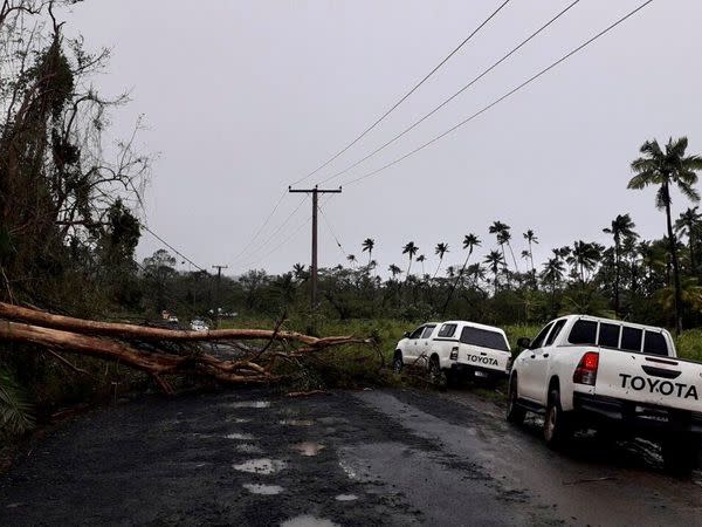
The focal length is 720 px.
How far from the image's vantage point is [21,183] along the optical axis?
14.0m

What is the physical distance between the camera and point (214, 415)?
1212 centimetres

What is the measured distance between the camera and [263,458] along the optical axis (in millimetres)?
8465

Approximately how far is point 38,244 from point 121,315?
2284 mm

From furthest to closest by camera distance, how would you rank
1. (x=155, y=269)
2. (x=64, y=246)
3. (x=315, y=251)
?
(x=315, y=251) > (x=155, y=269) > (x=64, y=246)

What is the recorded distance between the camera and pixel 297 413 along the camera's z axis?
12244 mm

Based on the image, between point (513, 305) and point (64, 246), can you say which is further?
point (513, 305)

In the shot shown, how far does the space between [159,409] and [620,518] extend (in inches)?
348

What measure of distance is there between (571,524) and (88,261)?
1283 cm

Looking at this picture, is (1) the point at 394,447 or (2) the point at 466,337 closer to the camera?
(1) the point at 394,447

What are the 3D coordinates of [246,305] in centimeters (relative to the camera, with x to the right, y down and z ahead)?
(-1092, 434, 7589)

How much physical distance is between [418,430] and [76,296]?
818cm

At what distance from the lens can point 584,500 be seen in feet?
22.2

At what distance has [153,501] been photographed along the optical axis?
647 centimetres

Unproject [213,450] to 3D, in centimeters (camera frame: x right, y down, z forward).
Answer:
(-170, 231, 901)

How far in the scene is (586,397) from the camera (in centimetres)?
857

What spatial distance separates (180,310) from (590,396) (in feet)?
36.1

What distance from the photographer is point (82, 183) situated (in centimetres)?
1588

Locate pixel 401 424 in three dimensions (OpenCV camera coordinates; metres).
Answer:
(0.80, 2.52, 11.32)

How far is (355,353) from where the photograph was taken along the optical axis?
684 inches

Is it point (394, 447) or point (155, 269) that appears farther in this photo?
point (155, 269)

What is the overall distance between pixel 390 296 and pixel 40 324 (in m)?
61.6

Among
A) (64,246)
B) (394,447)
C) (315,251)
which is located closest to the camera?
(394,447)
